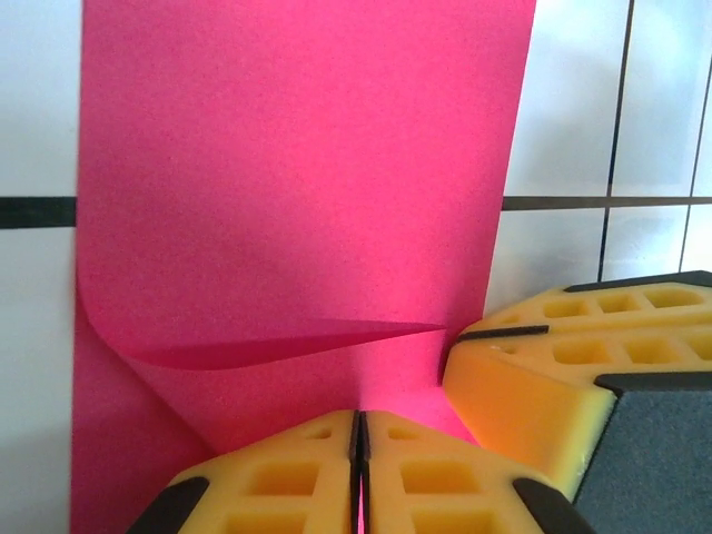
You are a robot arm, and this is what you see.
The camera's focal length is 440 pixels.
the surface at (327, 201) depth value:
0.083 m
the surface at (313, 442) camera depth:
0.075 m
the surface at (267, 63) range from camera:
0.072 m
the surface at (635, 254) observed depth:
0.187 m
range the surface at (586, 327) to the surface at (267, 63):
0.088 m
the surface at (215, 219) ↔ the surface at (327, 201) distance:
0.022 m
